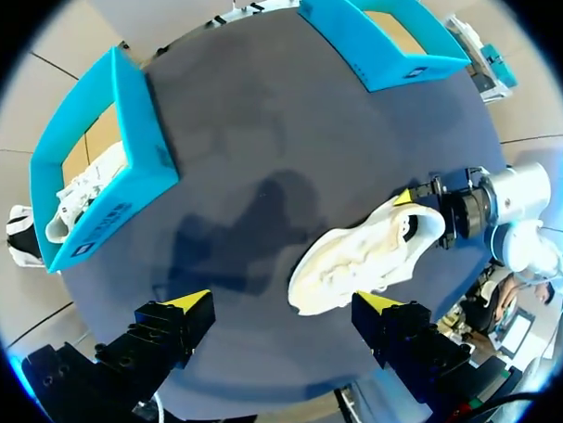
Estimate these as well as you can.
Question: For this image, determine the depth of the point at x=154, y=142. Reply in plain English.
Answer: Measured from the camera, the point at x=154, y=142 is 25.4 cm away.

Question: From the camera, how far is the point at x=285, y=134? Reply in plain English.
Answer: The distance between the lens and the point at x=285, y=134 is 32.1 cm.

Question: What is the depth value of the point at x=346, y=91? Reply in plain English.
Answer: The point at x=346, y=91 is at a depth of 32.4 cm.

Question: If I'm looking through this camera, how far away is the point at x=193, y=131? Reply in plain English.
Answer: The point at x=193, y=131 is at a depth of 30.9 cm.

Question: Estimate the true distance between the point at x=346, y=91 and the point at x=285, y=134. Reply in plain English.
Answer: Taking depth into account, the point at x=346, y=91 and the point at x=285, y=134 are 16.3 cm apart.

